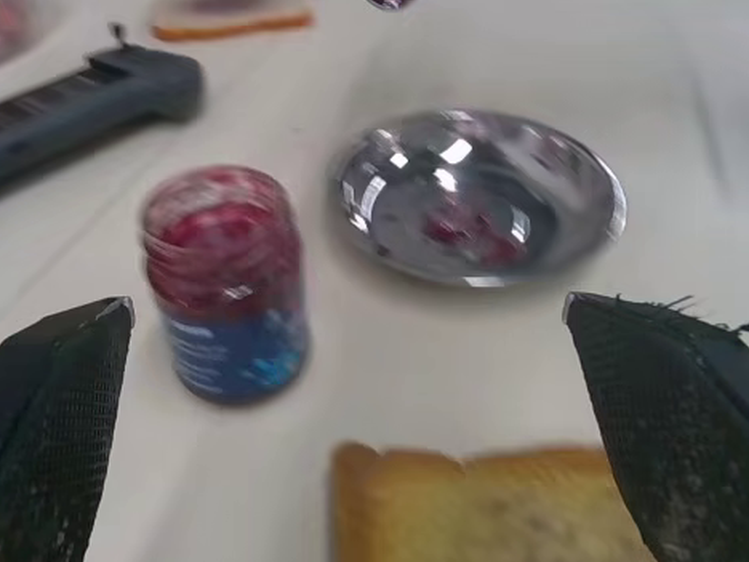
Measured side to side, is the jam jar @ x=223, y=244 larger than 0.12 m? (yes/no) no
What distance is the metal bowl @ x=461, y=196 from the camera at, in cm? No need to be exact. 34 cm
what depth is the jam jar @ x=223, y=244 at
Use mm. 210 mm
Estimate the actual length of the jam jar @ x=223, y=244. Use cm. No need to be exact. 9 cm
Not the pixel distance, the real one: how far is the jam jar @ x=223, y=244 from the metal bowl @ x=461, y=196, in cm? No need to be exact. 17 cm
